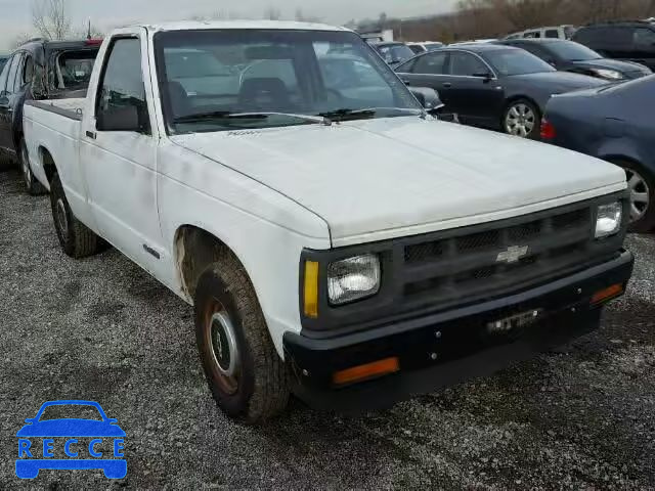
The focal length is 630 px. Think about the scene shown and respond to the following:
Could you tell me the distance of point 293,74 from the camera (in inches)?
149

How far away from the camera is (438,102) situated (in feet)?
15.0

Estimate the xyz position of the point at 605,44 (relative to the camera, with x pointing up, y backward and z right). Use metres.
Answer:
(5.19, -16.36, 7.17)

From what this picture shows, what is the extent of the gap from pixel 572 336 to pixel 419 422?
82 centimetres

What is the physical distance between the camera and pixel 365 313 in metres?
2.33

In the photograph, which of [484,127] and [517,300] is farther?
[484,127]

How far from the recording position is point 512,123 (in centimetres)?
952

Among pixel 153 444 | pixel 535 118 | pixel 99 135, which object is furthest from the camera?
pixel 535 118

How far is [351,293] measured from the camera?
2.32 metres

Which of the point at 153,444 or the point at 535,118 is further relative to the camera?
the point at 535,118

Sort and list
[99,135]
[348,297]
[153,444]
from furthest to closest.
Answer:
1. [99,135]
2. [153,444]
3. [348,297]

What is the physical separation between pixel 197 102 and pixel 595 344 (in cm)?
263

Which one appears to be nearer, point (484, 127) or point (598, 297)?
point (598, 297)

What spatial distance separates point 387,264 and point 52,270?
380 cm

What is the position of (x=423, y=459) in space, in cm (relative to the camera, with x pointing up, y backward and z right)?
(-92, -271, 41)

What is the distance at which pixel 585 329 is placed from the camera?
300cm

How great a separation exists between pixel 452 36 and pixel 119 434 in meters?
52.0

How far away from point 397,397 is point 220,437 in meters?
0.91

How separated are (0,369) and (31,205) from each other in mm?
4394

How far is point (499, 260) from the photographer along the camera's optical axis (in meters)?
2.56

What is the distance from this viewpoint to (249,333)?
2.63 meters

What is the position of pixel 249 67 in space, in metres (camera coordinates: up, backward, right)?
(1.03, -3.66, -0.45)

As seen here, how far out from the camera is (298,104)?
3688 millimetres
